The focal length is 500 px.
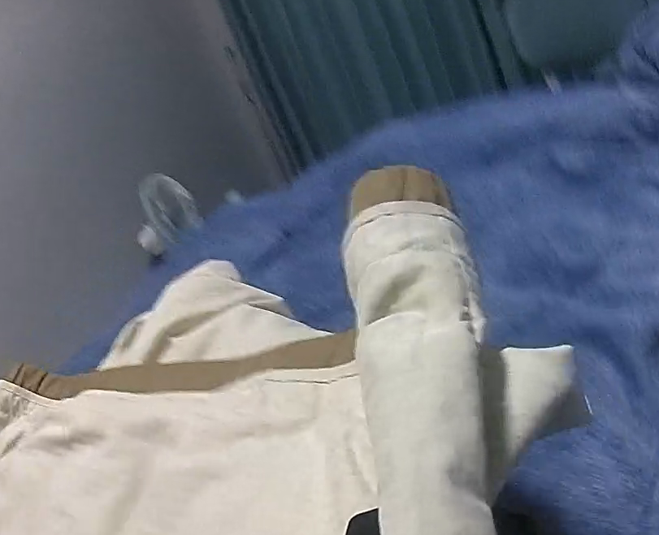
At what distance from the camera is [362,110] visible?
2338 millimetres

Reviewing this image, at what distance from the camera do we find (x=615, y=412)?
25.0 centimetres

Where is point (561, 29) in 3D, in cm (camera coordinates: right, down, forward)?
(53.0, -62.2, 106.2)

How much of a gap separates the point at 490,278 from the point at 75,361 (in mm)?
779

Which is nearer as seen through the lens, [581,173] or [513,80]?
[581,173]

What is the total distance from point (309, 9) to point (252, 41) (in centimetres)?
36.4

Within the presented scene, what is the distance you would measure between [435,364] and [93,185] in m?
2.091

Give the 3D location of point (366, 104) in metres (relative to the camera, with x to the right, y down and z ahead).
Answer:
(0.148, -0.782, 2.317)

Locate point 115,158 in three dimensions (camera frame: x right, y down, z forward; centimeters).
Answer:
(-92.9, -48.5, 199.0)

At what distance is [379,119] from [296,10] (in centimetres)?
70.0

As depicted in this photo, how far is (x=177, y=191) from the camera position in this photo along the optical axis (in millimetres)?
2034

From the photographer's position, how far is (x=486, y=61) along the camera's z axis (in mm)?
1955

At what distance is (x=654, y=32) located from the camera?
0.564 m

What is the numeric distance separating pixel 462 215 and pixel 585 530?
1.442 feet

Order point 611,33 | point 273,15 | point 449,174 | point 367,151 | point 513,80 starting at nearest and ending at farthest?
1. point 449,174
2. point 367,151
3. point 611,33
4. point 513,80
5. point 273,15

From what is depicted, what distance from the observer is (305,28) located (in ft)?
7.390

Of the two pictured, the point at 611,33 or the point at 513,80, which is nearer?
the point at 611,33

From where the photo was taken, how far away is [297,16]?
2.239 metres

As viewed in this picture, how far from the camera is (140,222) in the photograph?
6.759 feet

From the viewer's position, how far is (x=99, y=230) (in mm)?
1886

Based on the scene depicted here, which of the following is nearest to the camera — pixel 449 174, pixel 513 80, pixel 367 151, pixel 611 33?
pixel 449 174

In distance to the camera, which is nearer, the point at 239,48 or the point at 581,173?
the point at 581,173

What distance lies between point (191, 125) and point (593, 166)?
2162 millimetres
